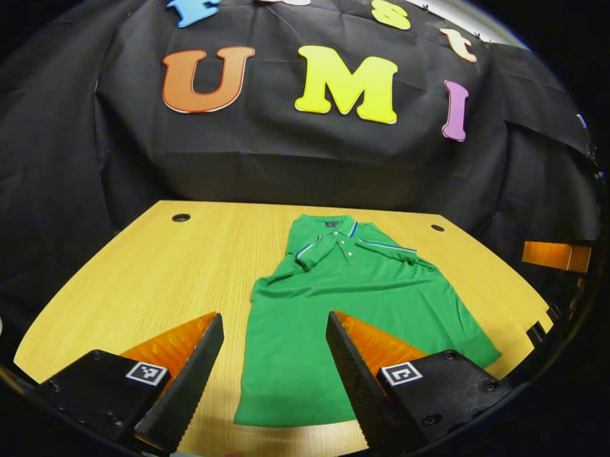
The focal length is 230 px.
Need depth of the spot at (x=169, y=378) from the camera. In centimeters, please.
5.8cm
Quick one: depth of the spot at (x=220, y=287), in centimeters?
32.1cm
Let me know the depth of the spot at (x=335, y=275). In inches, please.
14.7in
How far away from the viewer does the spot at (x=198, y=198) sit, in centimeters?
67.0cm
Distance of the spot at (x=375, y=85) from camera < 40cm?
No
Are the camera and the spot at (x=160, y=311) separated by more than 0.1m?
Yes
